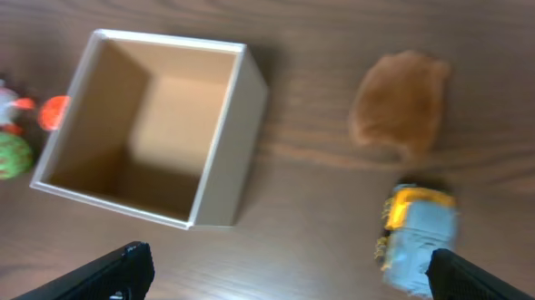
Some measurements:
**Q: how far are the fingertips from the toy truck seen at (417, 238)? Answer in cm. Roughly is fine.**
Close to 20 centimeters.

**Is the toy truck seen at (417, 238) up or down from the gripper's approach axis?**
It's down.

